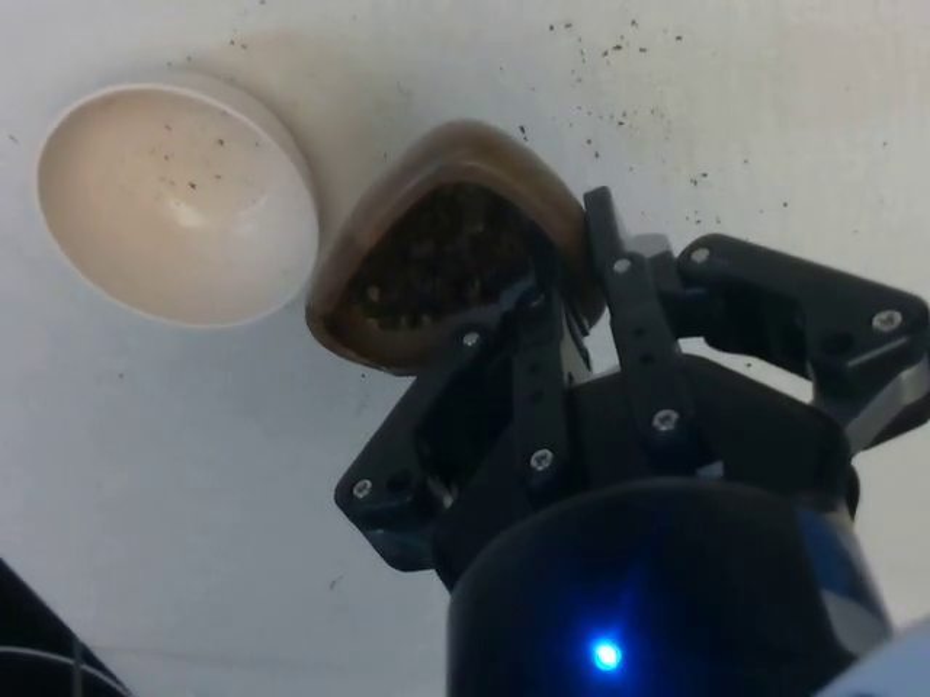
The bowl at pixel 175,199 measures 11.9 centimeters across.
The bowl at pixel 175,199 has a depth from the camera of 43.4 centimeters.
